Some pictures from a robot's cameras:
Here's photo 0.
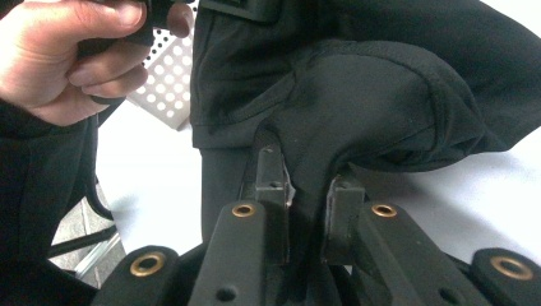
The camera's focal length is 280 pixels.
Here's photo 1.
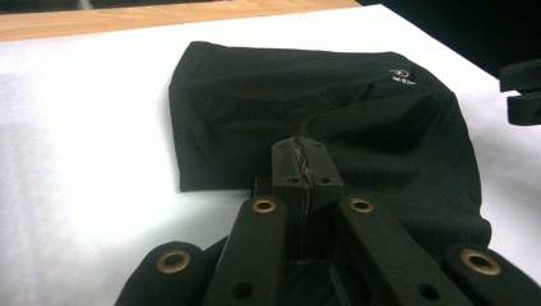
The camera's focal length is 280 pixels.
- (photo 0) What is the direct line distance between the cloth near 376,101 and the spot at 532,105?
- 6.9 cm
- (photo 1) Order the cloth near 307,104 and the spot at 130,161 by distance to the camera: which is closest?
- the spot at 130,161
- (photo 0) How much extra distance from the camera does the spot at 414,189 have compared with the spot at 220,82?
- 3.8 cm
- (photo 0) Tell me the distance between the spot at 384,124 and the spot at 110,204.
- 36.7 cm
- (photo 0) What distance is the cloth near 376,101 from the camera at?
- 8.4 cm
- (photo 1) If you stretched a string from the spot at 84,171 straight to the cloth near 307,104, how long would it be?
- 20.2 cm
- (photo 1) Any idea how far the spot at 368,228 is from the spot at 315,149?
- 4.8 cm
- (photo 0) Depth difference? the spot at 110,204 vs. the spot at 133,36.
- 19.8 cm
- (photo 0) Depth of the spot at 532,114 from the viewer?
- 10.3 cm
